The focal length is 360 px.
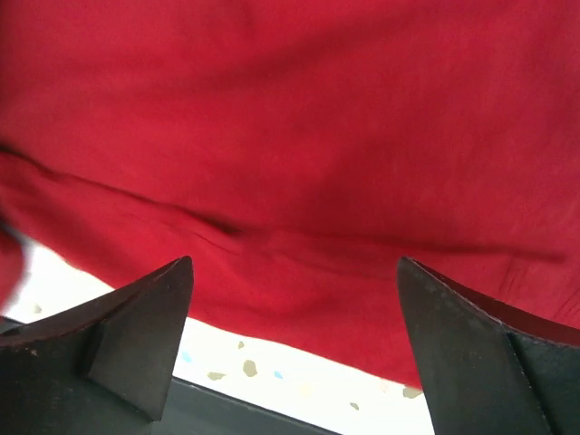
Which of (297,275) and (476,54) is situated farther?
(297,275)

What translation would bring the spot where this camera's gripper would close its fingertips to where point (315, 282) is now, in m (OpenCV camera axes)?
(0.012, 0.015, 0.052)

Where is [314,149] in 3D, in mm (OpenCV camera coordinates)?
(8, -35, 170)

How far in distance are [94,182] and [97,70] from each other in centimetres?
6.4

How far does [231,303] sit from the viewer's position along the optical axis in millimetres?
224

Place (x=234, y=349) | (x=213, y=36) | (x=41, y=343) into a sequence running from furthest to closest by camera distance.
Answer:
(x=234, y=349) > (x=213, y=36) > (x=41, y=343)

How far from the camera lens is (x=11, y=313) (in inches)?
11.26

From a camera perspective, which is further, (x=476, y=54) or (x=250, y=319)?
(x=250, y=319)

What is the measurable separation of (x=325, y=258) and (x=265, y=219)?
3.9 cm

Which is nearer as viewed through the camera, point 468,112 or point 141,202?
point 468,112

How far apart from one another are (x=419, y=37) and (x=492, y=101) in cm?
3.9

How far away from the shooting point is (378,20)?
14.2cm

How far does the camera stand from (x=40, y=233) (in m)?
0.234

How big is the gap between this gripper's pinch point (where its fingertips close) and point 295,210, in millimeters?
44

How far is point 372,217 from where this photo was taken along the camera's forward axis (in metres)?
0.178

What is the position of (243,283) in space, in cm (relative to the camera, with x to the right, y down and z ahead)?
(-3.3, 3.6, 21.5)

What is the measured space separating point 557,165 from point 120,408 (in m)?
0.179

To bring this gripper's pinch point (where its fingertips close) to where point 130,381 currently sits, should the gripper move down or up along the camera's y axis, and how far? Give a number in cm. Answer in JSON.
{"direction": "down", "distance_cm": 2.4}

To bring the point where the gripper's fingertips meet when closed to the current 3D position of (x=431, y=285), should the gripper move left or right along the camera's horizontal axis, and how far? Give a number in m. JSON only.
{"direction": "right", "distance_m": 0.044}

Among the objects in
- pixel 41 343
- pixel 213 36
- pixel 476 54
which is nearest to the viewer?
pixel 41 343

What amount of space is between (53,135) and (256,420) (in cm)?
23.5

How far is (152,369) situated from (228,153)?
0.108m

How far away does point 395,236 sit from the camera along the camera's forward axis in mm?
179

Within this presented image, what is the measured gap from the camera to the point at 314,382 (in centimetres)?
23.8

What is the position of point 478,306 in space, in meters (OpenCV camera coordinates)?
(0.046, 0.021, 0.090)

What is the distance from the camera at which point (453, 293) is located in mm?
101

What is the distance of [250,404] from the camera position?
0.264 m
